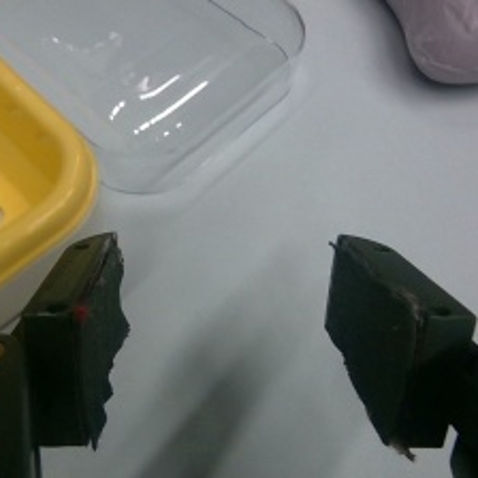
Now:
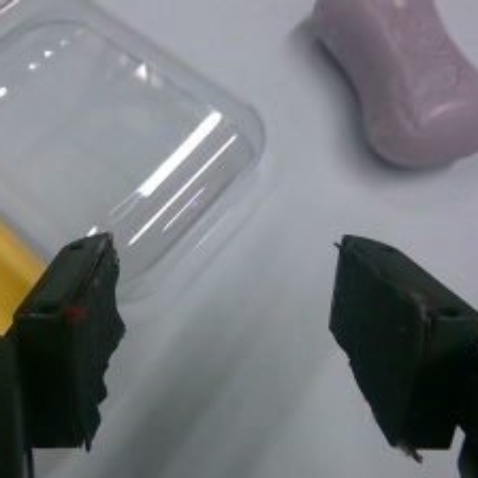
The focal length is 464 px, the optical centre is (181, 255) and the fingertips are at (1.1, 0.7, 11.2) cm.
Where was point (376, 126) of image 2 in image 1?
[421, 34]
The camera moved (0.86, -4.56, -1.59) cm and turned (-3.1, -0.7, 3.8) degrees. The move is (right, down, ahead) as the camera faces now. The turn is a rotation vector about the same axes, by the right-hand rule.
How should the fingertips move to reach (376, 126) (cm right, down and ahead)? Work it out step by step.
Match in image 1: (421, 34)
Lens distortion: small
With the camera's turn undone = (421, 34) rotated by (3.1, 0.7, -3.8) degrees = (419, -16)
Parallax in y = -16 - 126 = -142 px
Pixels from centre = -16 - 255 = -271 px
Depth = (focal length * move down - pixels from centre * move ahead) / parallax = (464 * (-4.56) - (-271) * (-1.59)) / (-142) = (-2115.84 - 430.89) / (-142) = -2546.73 / (-142) = 17.9 cm
Right of the camera = (x - centre x) * depth / focal length = (376 - 181) * 17.9 / 464 = 7.5 cm
Down from the camera = (y - centre y) * depth / focal length = (126 - 255) * 17.9 / 464 = -5.0 cm
Offset = (right, down, depth) - fingertips = (7.5, -5.0, 17.9) - (1.1, 0.7, 11.2) = (6.4, -5.7, 6.7) cm
Between the fingers? no
